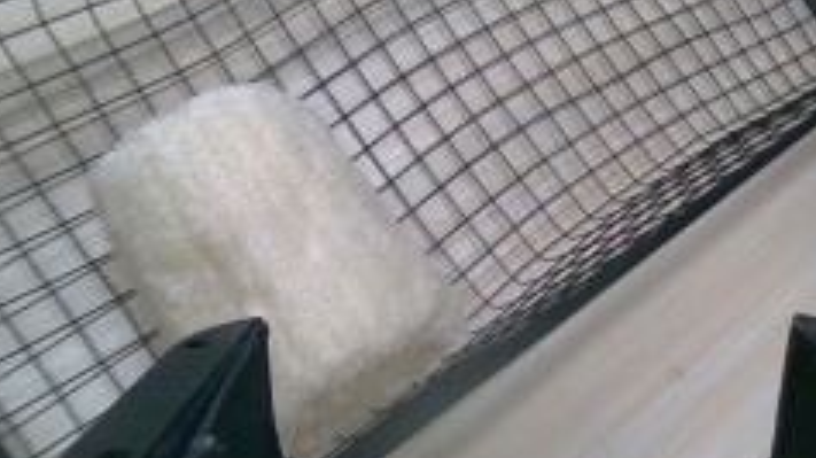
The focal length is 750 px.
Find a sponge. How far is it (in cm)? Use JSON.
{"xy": [253, 229], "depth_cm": 16.1}
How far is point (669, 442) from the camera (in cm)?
25.5
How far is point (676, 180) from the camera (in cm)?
27.0
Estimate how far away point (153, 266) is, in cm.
16.6
